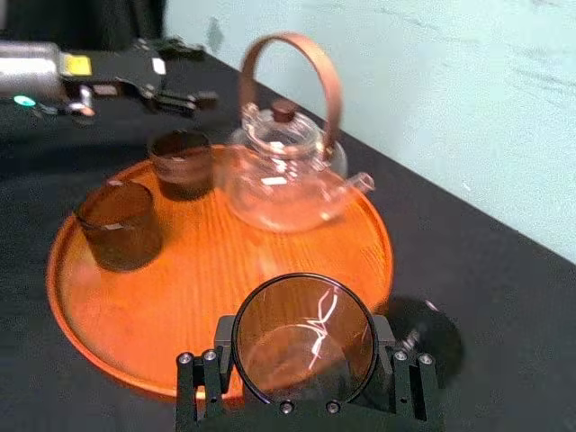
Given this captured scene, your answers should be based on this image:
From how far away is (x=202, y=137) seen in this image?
424mm

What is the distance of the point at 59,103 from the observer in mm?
365

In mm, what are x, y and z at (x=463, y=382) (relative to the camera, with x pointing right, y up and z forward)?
(134, -125, 273)

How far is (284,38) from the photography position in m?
0.30

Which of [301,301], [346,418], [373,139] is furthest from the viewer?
[373,139]

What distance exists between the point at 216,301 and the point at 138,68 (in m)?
0.26

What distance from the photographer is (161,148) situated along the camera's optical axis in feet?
1.37

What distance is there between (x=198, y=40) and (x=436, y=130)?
26.00 inches

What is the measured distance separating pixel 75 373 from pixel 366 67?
0.49 meters

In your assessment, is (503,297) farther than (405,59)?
No

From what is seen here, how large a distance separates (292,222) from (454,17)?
0.29 m

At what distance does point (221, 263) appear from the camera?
0.35 meters

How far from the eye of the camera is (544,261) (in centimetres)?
37.5

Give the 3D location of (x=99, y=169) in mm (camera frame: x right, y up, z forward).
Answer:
(-250, 68, 462)

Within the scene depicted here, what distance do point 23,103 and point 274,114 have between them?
0.822ft

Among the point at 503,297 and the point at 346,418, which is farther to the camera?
the point at 503,297

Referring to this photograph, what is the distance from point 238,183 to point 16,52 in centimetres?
23.8

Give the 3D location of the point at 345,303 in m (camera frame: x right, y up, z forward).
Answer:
(0.029, -0.043, 0.186)

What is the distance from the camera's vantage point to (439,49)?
0.41 metres

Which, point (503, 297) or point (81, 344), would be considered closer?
point (81, 344)

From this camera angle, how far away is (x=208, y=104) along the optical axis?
387 millimetres

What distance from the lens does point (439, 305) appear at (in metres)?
0.33

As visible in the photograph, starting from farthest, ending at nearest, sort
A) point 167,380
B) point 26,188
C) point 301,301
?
point 26,188 > point 167,380 > point 301,301
